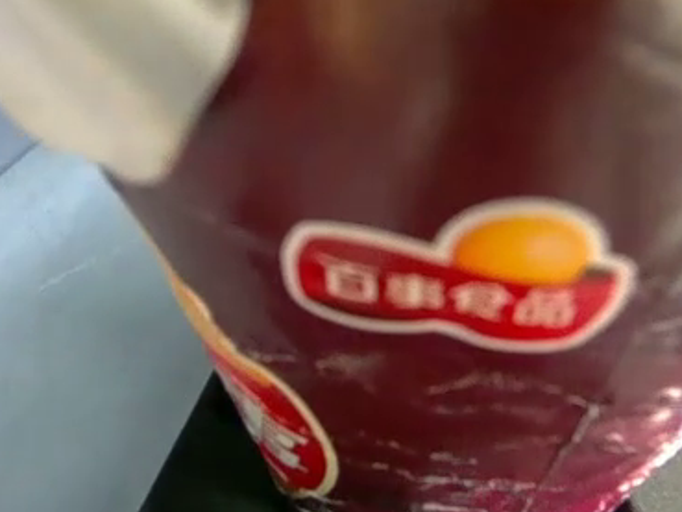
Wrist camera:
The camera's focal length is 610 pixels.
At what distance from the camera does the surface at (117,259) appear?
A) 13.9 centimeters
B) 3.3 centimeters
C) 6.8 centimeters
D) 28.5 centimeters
D
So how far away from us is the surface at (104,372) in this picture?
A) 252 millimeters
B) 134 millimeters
A
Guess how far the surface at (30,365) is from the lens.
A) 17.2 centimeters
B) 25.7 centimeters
B
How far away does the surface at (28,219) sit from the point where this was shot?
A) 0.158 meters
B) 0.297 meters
B
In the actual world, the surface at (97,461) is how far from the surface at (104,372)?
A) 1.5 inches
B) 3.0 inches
A
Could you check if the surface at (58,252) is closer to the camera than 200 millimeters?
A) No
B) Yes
A
